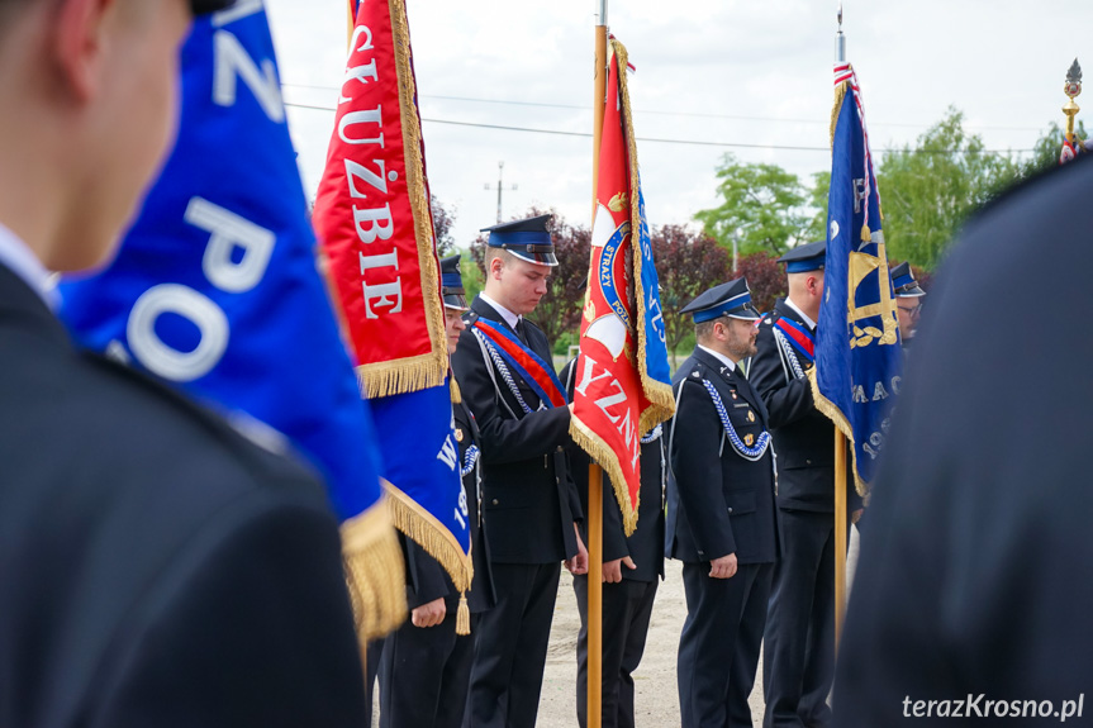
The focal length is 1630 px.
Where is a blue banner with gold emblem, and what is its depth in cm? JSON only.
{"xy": [855, 295], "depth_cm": 482.6}
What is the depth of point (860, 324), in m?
4.84
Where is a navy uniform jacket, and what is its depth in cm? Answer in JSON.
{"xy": [518, 455], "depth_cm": 419.1}
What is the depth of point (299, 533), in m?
1.91
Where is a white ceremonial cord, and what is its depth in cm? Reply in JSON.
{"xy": [731, 431], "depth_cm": 466.6}
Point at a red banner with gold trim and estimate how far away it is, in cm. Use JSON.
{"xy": [619, 313], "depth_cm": 426.8}
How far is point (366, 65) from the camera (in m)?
3.45
